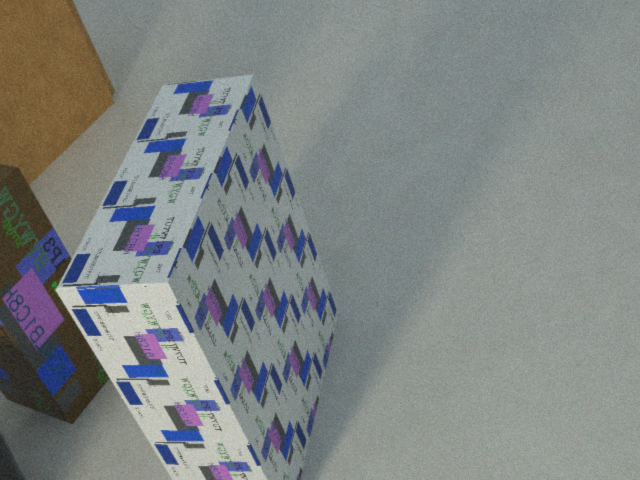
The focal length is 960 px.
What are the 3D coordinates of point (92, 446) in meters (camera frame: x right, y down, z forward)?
(-0.160, 0.145, 0.675)

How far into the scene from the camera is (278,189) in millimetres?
601

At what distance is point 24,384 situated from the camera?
68.6 cm

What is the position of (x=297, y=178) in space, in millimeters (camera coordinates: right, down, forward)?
(-20, -54, 846)

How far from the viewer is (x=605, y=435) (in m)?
0.578

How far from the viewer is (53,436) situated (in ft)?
2.269

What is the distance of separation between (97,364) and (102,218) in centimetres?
23.3

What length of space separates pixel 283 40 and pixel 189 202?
57.6cm

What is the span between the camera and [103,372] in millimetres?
713

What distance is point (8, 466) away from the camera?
0.620 metres

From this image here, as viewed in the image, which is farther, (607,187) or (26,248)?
(607,187)

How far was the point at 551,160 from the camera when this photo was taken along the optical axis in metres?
0.777

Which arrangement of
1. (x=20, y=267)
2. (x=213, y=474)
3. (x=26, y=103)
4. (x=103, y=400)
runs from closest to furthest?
(x=213, y=474) → (x=20, y=267) → (x=103, y=400) → (x=26, y=103)

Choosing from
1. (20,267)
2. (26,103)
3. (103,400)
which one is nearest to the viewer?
(20,267)

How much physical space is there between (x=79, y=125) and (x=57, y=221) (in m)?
0.143

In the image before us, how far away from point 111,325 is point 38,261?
0.183m

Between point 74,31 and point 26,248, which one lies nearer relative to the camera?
point 26,248

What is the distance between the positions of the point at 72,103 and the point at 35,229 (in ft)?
1.229

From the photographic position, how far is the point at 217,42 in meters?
1.069

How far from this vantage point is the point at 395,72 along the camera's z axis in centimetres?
93.2

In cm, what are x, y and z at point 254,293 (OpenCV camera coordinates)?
(-3.8, 3.1, 55.3)

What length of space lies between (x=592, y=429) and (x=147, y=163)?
310mm

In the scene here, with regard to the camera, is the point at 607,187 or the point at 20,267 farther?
the point at 607,187
